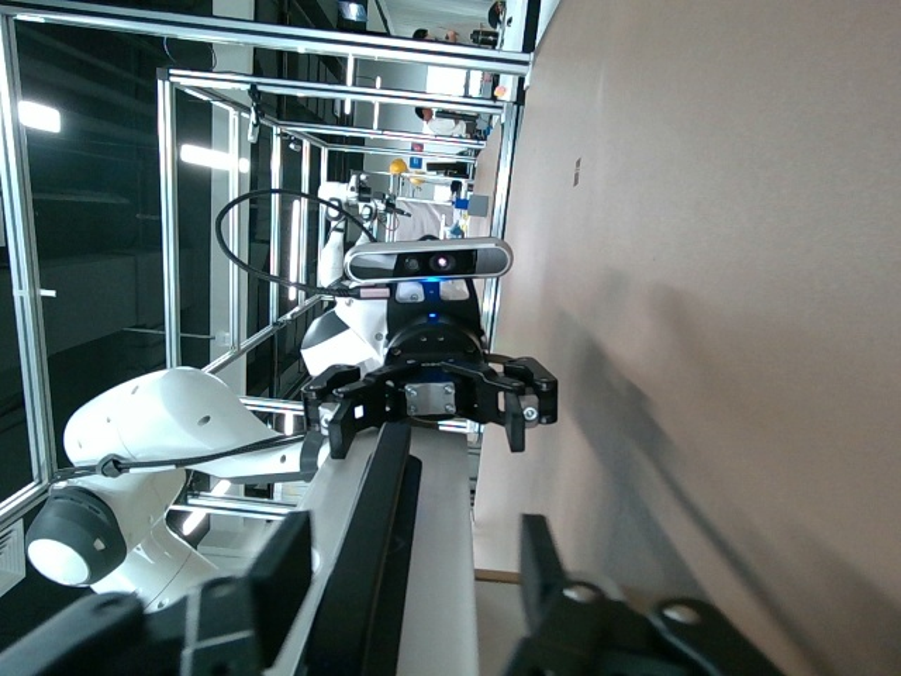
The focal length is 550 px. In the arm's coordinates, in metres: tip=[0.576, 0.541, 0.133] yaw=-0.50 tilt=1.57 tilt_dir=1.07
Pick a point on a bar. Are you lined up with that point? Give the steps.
Bar: at (373, 549)
Spot straight below the gripper: (852, 575)
Offset right in the picture ~ -0.010 m
Offset up in the picture ~ 0.010 m
Picture right, in the arm's axes = (cos(yaw), sin(yaw)) = (cos(-0.50), sin(-0.50)) = (0.878, -0.479)
Picture up, in the arm's axes = (-sin(yaw), cos(yaw)) = (0.479, 0.878)
Move = offset right * picture right + offset up * picture up = -0.010 * (0.878, -0.479) + 0.010 * (0.479, 0.878) = (-0.004, 0.014) m
New position = tip + move = (0.576, 0.541) + (-0.004, 0.014) = (0.572, 0.555) m
Distance to move = sqrt((-0.004)**2 + 0.014**2) = 0.015 m
Lined up (within 0.02 m)? 0.015 < 0.02, so yes
